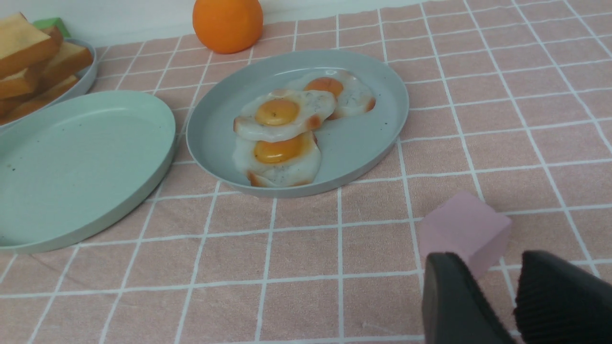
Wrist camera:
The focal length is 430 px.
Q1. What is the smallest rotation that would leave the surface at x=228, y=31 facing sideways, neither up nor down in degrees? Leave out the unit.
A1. 5

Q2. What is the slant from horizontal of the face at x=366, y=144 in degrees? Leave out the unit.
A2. 3

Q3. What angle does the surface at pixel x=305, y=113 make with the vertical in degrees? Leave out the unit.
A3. 84

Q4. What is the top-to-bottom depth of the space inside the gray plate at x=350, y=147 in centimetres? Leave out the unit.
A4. 1.6

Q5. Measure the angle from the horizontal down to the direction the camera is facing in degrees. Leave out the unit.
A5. 43

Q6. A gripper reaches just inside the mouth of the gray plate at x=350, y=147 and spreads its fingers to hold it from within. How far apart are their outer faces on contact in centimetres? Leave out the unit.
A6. 17.8

